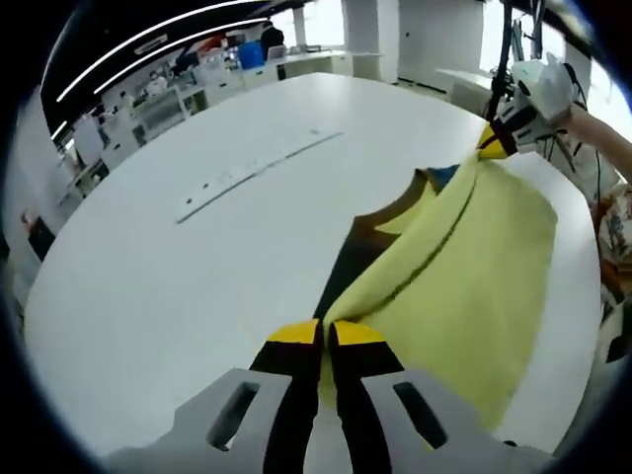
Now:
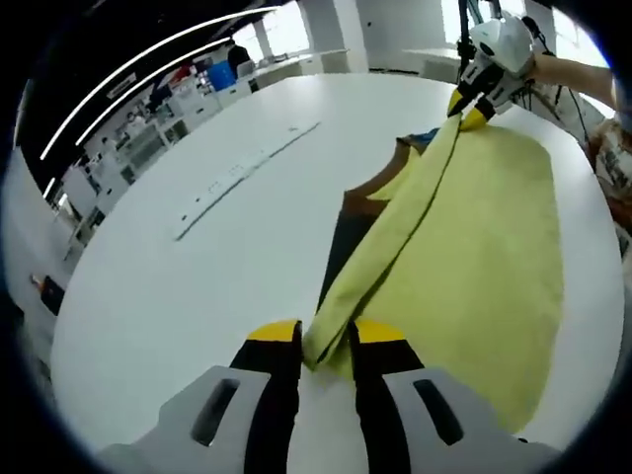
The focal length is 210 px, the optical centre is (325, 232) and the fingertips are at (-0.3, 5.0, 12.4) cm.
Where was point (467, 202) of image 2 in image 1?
[469, 254]
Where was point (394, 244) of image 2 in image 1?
[399, 278]
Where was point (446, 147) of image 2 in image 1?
[464, 191]
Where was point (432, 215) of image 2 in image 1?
[438, 260]
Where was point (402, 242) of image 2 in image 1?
[406, 278]
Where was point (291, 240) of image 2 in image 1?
[294, 254]
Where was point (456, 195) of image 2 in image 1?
[465, 243]
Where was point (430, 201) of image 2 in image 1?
[440, 245]
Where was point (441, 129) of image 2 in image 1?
[461, 168]
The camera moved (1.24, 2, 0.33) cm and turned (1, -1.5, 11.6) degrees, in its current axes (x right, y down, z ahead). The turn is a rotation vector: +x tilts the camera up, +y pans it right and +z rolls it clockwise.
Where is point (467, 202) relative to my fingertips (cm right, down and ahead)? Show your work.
Match in image 1: (469, 254)
Lens distortion: too large to triangulate
Depth: about 15.6 cm
Right of the camera: about 12.8 cm
Down from the camera: about -2.6 cm
From the fingertips = (right, down, depth) - fingertips = (12.8, -2.6, 15.6) - (-0.3, 5.0, 12.4) = (13.1, -7.6, 3.2) cm
Between the fingers? no
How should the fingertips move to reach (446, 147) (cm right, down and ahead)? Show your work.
Match in image 1: (464, 191)
Lens distortion: too large to triangulate
Depth: about 20.4 cm
Right of the camera: about 14.4 cm
Down from the camera: about -10.0 cm
From the fingertips = (right, down, depth) - fingertips = (14.4, -10.0, 20.4) - (-0.3, 5.0, 12.4) = (14.7, -15.0, 8.0) cm
Between the fingers? no
